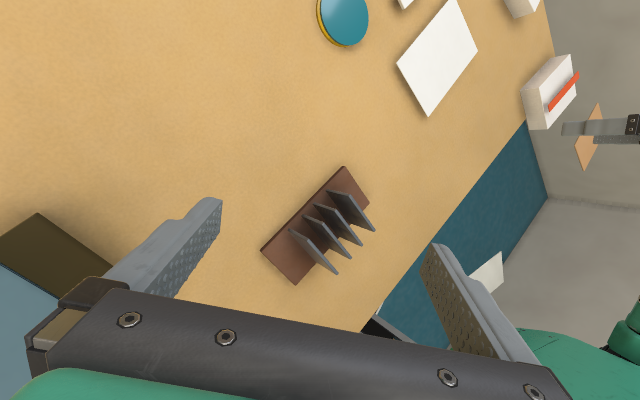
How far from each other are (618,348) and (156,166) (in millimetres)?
992

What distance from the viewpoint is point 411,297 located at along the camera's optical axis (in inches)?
74.14

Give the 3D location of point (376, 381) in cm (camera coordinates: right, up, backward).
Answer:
(1.2, -3.8, -6.4)

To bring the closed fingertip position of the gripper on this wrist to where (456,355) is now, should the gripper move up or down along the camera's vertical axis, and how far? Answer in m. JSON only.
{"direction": "down", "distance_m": 0.019}

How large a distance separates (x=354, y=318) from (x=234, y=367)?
64.6cm

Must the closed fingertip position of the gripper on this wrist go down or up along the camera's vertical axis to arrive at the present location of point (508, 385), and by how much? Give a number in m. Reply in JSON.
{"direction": "down", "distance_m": 0.023}

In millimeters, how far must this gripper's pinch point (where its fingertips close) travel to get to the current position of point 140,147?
361

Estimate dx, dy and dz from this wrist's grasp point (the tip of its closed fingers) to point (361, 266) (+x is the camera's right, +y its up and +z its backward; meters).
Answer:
(0.086, -0.121, -0.483)

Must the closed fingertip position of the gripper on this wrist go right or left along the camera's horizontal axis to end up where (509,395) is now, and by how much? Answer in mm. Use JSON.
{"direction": "right", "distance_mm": 40}

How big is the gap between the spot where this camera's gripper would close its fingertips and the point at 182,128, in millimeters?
358

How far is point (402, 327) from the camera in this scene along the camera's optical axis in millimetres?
1883

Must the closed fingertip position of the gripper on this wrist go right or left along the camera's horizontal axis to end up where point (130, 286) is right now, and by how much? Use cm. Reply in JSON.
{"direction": "left", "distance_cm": 5.8}

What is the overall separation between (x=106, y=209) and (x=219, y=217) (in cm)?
34.0

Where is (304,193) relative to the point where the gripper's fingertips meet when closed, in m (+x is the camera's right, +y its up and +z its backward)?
(-0.031, 0.032, -0.387)

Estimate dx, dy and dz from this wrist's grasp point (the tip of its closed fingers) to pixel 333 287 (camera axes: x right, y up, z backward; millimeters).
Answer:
(25, -158, -454)

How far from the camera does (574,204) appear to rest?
94.20 inches

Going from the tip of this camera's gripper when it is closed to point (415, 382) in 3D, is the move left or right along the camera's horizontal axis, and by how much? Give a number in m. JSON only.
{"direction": "right", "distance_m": 0.018}

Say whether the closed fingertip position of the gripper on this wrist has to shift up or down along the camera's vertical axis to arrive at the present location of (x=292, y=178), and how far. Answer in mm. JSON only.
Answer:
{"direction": "up", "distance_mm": 58}

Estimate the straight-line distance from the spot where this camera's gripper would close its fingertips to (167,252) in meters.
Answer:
0.079

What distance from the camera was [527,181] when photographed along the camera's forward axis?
7.789 ft
